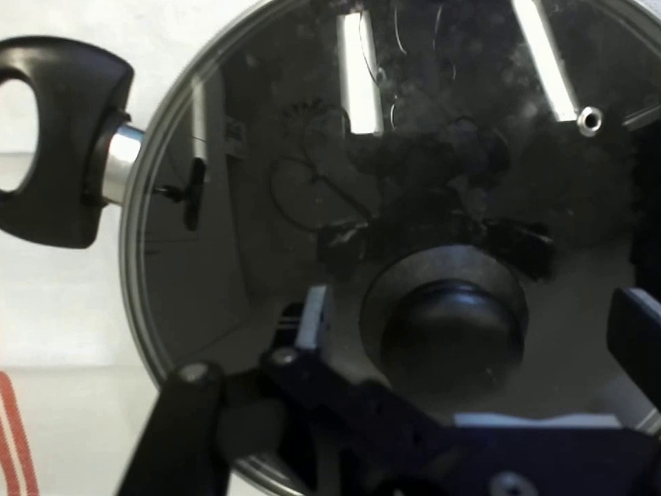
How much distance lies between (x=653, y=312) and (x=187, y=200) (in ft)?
0.529

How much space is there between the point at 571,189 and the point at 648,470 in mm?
103

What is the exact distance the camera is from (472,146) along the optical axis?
0.531ft

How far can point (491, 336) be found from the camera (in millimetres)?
140

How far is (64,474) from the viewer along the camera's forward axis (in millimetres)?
386

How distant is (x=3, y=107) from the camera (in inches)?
11.75

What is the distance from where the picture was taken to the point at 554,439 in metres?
0.089

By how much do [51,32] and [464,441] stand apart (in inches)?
12.17

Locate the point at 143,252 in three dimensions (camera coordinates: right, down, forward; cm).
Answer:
(-7.4, 0.2, 21.0)

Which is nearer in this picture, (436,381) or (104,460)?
(436,381)

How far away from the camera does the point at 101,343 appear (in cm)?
34.3

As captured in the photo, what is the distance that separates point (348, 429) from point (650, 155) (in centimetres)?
13.9

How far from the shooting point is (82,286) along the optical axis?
0.330 m

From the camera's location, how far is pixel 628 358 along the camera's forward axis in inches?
5.58

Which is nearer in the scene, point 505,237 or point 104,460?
point 505,237

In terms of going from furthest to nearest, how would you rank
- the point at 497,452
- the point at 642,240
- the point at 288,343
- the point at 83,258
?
1. the point at 83,258
2. the point at 642,240
3. the point at 288,343
4. the point at 497,452

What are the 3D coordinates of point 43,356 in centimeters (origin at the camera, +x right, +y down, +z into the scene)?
(-18.9, 7.2, 35.3)

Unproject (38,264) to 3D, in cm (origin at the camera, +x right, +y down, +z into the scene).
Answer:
(-17.9, 1.0, 32.9)

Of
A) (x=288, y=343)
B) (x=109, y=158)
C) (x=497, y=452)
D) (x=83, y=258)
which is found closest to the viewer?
(x=497, y=452)

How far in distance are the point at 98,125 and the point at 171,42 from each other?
0.098 m

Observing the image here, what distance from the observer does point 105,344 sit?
0.343m

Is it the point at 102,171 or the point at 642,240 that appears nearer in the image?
the point at 642,240

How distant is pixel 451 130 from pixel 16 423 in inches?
14.69
